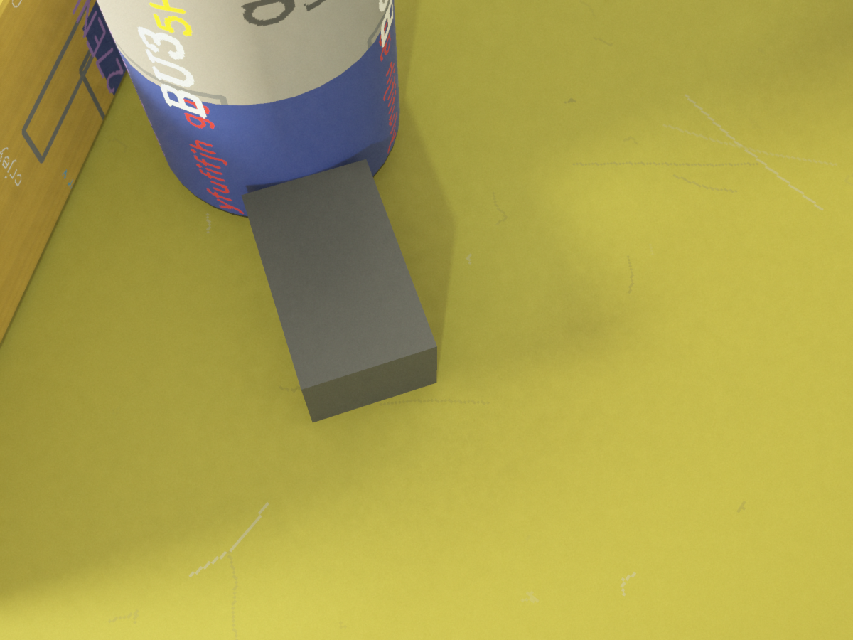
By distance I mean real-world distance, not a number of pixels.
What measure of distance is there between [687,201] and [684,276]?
0.023 metres

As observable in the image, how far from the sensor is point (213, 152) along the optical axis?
0.231 meters

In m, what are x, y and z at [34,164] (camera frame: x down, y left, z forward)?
(-0.038, 0.097, 0.241)

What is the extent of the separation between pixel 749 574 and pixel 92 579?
148 mm

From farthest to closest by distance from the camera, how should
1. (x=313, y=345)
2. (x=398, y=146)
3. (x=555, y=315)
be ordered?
(x=398, y=146)
(x=555, y=315)
(x=313, y=345)

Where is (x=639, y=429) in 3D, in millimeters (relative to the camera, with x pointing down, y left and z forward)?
(26, -51, 235)

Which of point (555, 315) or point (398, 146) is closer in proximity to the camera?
point (555, 315)

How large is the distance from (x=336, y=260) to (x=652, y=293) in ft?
0.269

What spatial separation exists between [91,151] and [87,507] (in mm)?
100

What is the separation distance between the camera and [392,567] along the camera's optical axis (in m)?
0.222

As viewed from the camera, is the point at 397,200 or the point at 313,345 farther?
the point at 397,200

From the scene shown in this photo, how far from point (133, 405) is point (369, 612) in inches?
3.02

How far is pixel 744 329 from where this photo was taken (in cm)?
24.6

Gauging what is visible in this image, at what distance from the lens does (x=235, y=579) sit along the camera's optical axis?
0.221 metres

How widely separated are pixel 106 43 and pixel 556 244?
0.133m

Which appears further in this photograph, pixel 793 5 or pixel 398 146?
pixel 793 5

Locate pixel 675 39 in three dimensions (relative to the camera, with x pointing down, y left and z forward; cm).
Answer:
(-8.2, -7.3, 28.5)

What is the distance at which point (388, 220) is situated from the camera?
0.234m

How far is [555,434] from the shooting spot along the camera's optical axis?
235 mm

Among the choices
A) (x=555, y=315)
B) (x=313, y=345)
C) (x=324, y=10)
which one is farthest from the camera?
(x=555, y=315)

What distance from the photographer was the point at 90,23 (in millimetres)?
253

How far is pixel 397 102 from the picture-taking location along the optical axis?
25.9 cm

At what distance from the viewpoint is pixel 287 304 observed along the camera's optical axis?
0.225 metres
